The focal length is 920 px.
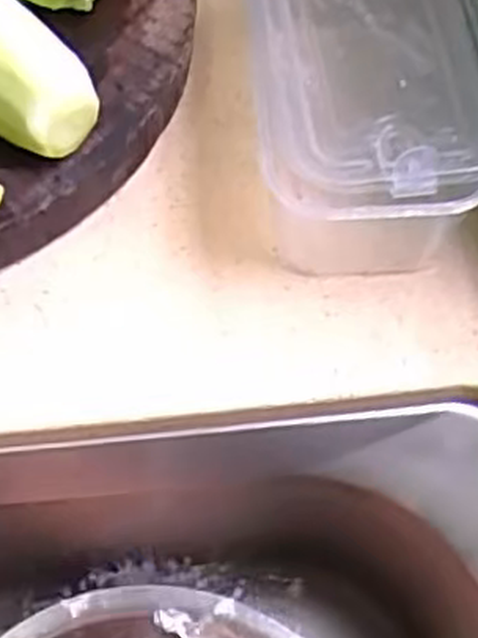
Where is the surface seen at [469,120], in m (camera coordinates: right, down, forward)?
(0.102, -0.089, 0.422)

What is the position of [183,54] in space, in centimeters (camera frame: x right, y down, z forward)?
(-3.1, -14.5, 49.7)

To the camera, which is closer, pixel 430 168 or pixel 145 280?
pixel 430 168

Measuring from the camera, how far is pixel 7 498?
0.454 meters

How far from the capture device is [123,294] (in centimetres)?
46.7

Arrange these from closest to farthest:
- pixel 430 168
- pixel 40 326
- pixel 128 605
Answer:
pixel 430 168, pixel 40 326, pixel 128 605

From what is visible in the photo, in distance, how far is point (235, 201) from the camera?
0.491 metres

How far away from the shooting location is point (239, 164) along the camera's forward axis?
50.1 centimetres

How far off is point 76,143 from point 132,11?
0.344 feet

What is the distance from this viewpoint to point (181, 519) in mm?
477

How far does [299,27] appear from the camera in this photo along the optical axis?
0.471m

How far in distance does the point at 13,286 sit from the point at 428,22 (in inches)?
9.61

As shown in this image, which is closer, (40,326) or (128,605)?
(40,326)

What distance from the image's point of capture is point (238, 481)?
18.38 inches

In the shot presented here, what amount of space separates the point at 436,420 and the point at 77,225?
20.7cm

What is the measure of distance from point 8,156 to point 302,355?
176mm

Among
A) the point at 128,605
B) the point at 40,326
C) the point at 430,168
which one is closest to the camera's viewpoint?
the point at 430,168

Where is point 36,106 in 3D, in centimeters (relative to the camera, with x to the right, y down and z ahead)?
(-9.4, -10.0, 42.0)

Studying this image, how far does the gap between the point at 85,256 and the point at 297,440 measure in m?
0.144

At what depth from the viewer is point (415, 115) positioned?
42.7 cm

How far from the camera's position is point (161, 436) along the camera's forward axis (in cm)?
44.8

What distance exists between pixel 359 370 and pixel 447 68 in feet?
0.482

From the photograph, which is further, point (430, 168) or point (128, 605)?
point (128, 605)
